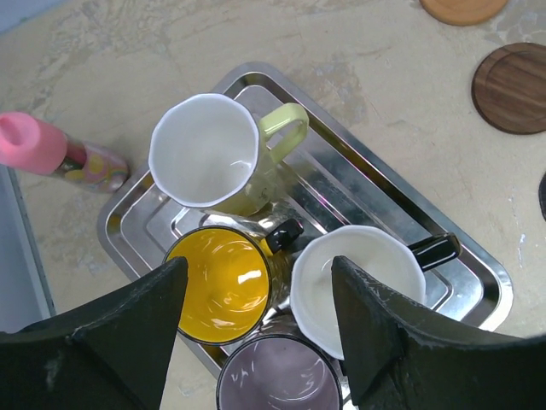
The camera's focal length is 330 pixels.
### Starting from the middle of the photo, should the arm slide right or left to avoid the brown coaster at (x=508, y=84)?
Left

### Which side of the yellow cup is the pink-capped bottle at (x=35, y=147) not on, left or right?
Right

### If you crop this photo a little at a time from the top edge, which of the yellow cup or the pink-capped bottle at (x=35, y=147) gets cut off first?
The pink-capped bottle

### To drag the pink-capped bottle at (x=35, y=147) toward the centre of the photo, which way should it be pulled, left or right?
Right

